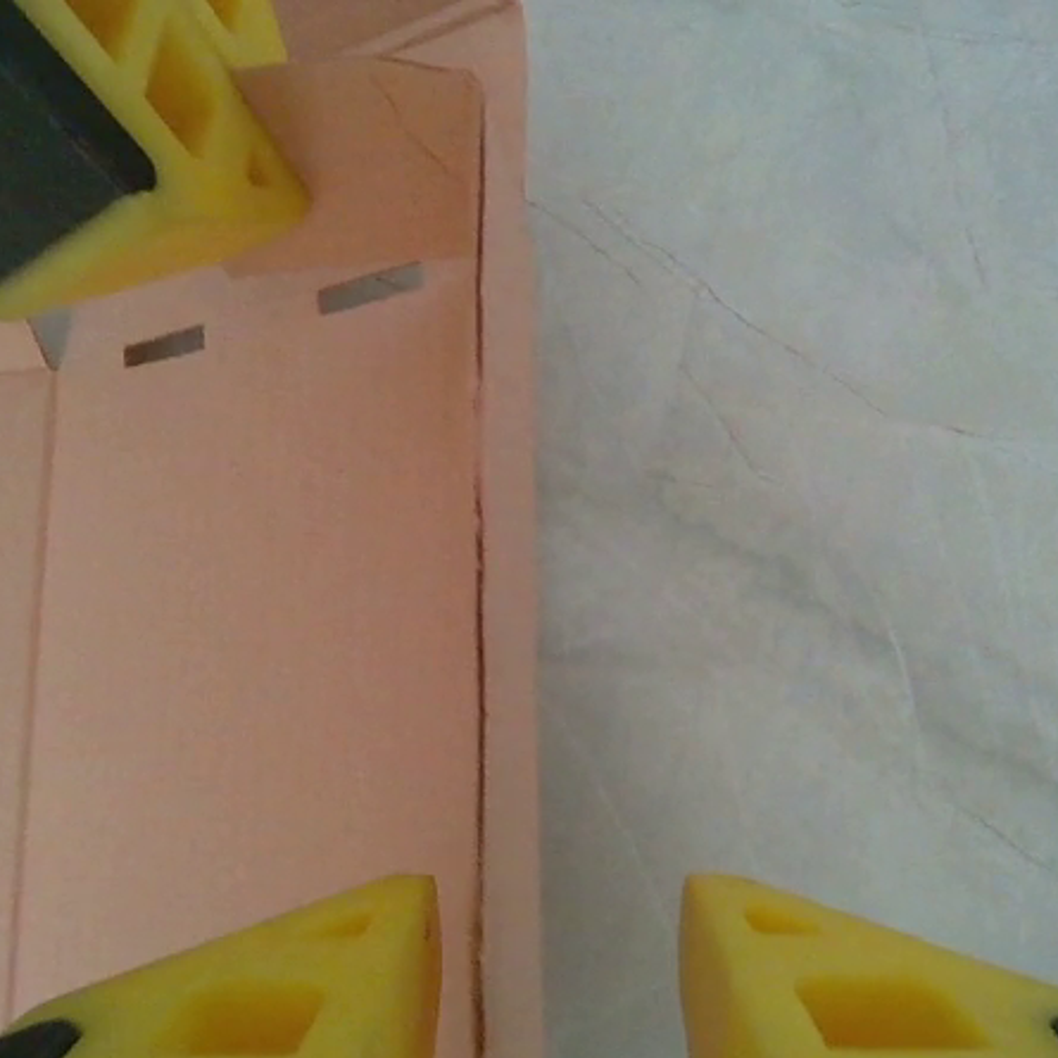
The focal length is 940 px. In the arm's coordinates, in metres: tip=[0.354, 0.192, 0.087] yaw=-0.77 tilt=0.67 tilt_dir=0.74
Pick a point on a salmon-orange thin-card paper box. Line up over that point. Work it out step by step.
Salmon-orange thin-card paper box: at (167, 559)
Going straight down, the gripper lands at: (540, 859)
Gap right in the image ≈ -0.067 m
Gap up in the image ≈ 0.053 m
Image right, in the arm's axes = (cos(yaw), sin(yaw)) = (cos(-0.77), sin(-0.77)) = (0.718, -0.696)
Image up, in the arm's axes = (-sin(yaw), cos(yaw)) = (0.696, 0.718)
Move = gap right × image right + gap up × image up = -0.067 × (0.718, -0.696) + 0.053 × (0.696, 0.718) = (-0.011, 0.085) m
New position = tip + move = (0.354, 0.192) + (-0.011, 0.085) = (0.343, 0.277) m
Length of the move = √((-0.011)² + 0.085²) = 0.086 m
Lined up to begin with (within 0.02 m)? 0.086 ≥ 0.02, so no
